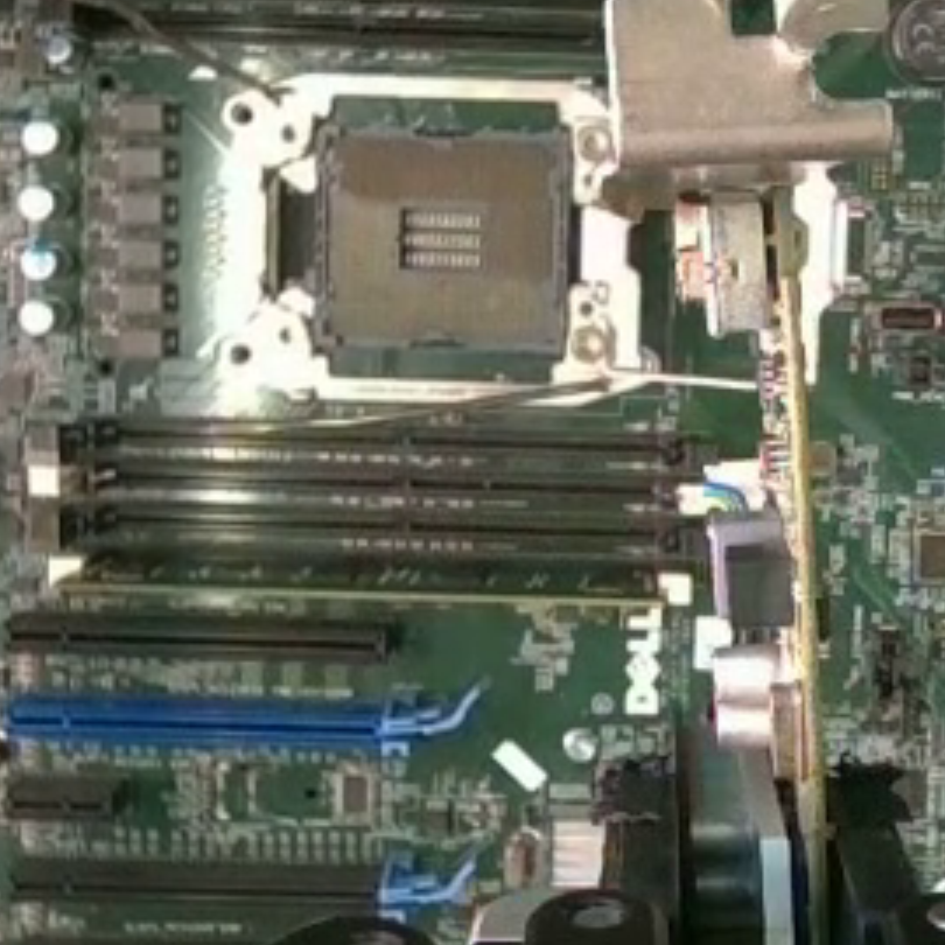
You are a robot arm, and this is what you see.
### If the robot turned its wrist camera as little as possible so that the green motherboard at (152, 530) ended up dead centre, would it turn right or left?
left

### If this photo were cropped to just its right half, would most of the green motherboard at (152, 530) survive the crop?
no

